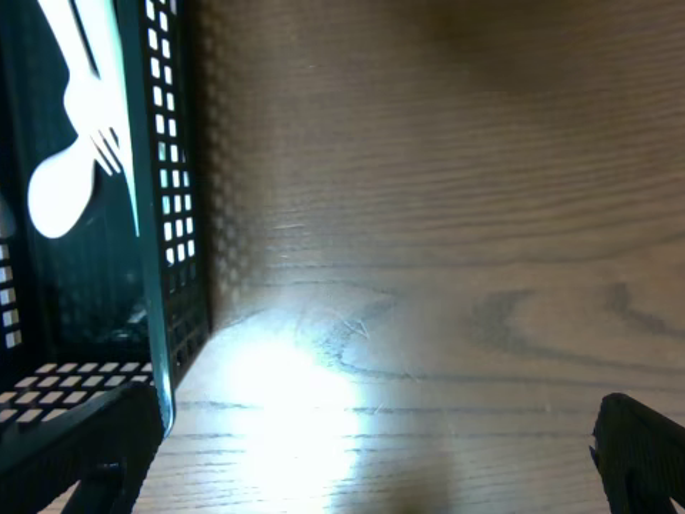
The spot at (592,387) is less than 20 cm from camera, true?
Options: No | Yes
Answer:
No
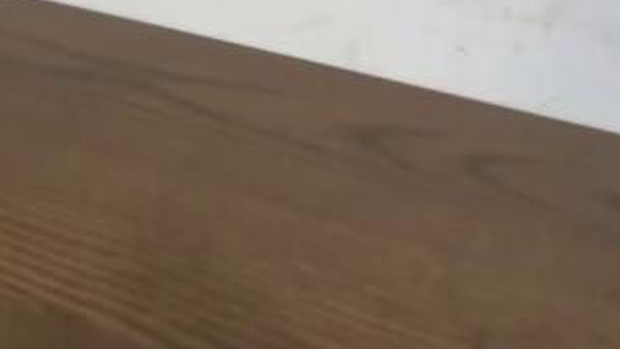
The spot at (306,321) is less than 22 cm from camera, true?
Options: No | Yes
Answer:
No
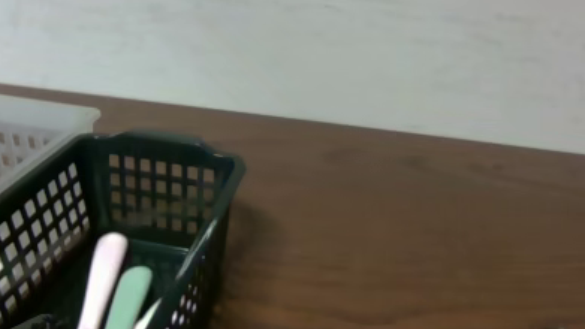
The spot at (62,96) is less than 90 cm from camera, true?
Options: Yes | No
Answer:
Yes
